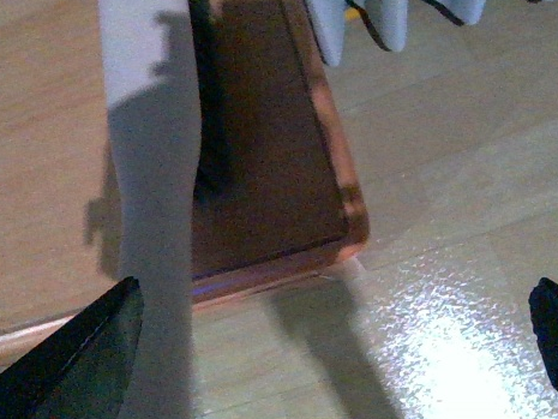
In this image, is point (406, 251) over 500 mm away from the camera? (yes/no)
Yes.

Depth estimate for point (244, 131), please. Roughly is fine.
23 cm.

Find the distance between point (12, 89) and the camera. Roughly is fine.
27 cm.

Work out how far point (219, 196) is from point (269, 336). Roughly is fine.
51 cm.

